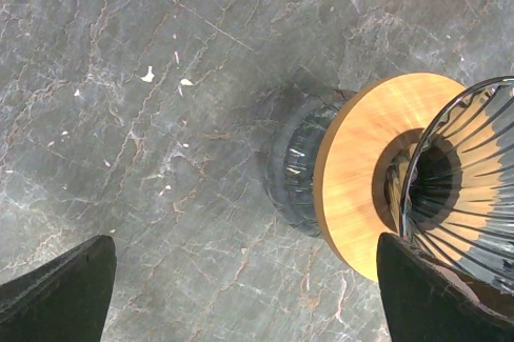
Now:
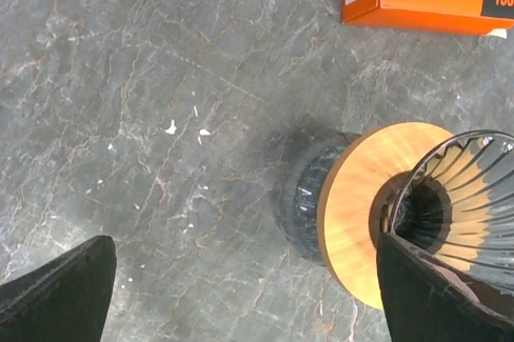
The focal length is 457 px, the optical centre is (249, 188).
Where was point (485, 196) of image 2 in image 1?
[502, 158]
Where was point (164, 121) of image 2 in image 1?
[140, 67]
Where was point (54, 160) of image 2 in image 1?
[10, 105]
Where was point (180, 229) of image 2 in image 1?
[156, 191]
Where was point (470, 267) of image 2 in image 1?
[478, 237]
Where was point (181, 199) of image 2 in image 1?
[158, 157]
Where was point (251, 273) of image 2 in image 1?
[233, 242]
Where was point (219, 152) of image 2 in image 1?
[202, 105]
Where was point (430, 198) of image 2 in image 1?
[438, 161]
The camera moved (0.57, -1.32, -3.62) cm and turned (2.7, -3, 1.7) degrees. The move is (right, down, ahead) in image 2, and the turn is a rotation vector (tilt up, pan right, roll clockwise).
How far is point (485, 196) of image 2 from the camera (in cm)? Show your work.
Same point in image 1: (502, 158)
Lens distortion: small
Without the rotation = (502, 158) rotated by (-2.7, 3, -1.7) degrees = (533, 171)
Shift in x = 533 − 485 = 48 px
Pixels from centre = 533 − 249 = 284 px
Depth = (focal length × move right − pixels from centre × move ahead) ÷ shift = (457 × 0.57 − 284 × (-3.62)) ÷ 48 = (260.49 − (-1028.08)) ÷ 48 = 1288.57 ÷ 48 = 26.8 cm
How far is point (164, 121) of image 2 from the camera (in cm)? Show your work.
Same point in image 1: (140, 67)
Lens distortion: small
Without the rotation = (140, 67) rotated by (-2.7, 3, -1.7) degrees = (163, 94)
Shift in y = 94 − 121 = -27 px
Pixels from centre = 94 − 188 = -94 px
Depth = (focal length × move down − pixels from centre × move ahead) ÷ shift = (457 × (-1.32) − (-94) × (-3.62)) ÷ (-27) = (-603.24 − 340.28) ÷ (-27) = -943.52 ÷ (-27) = 34.9 cm
